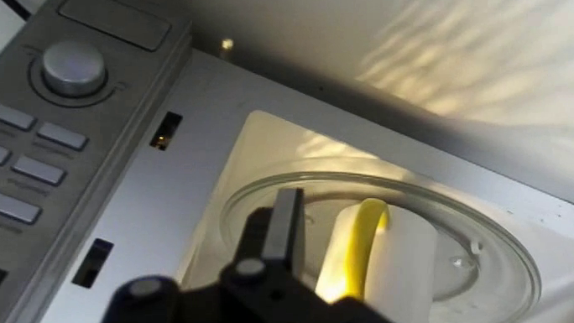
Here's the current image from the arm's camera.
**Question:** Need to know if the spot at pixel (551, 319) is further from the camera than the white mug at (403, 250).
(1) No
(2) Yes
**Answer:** 2

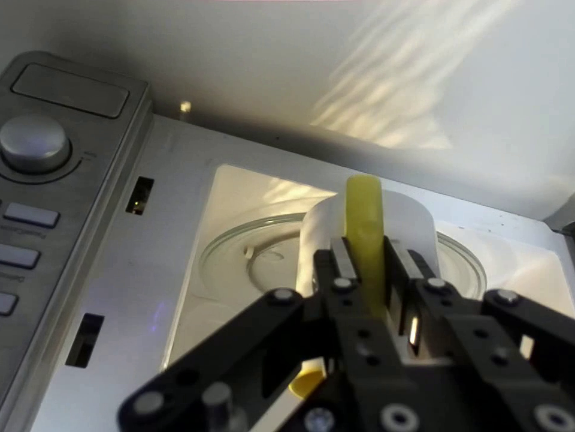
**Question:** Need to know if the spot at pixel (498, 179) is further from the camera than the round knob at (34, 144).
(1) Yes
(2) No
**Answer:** 1

